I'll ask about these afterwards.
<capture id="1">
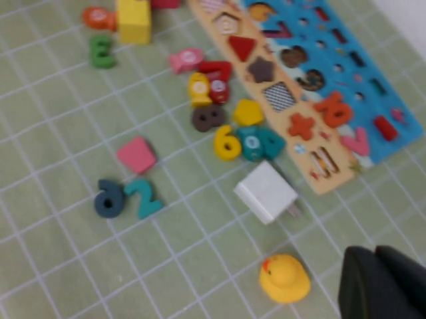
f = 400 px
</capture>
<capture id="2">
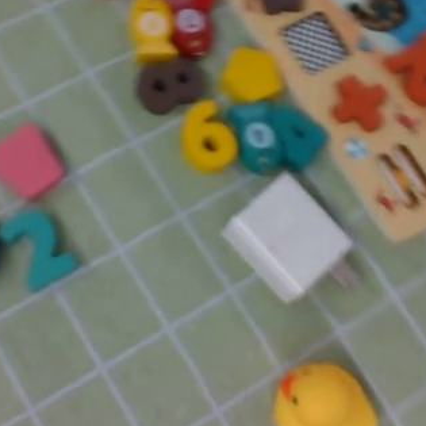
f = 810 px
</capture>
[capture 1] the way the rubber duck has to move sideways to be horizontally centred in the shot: left.
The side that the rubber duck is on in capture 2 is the right.
